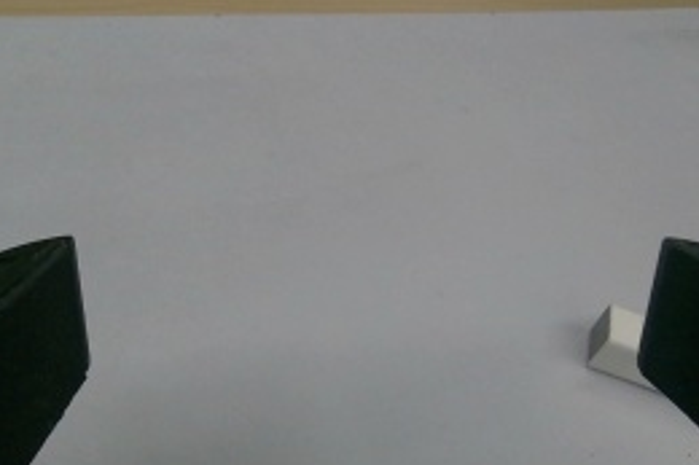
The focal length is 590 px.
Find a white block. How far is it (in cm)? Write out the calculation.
Position in the image: (617, 334)
Edge pixels: (616, 374), (637, 315)
Size in pixels = √((637 − 616)² + (374 − 315)²) = 63 px
Physical size ≈ 2.4 cm
Depth = focal length × physical size ÷ size in pixels = 590 × 2.4 ÷ 63 = 22.5 cm
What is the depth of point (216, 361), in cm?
20.7
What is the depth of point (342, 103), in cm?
32.2
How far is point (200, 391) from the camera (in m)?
0.198
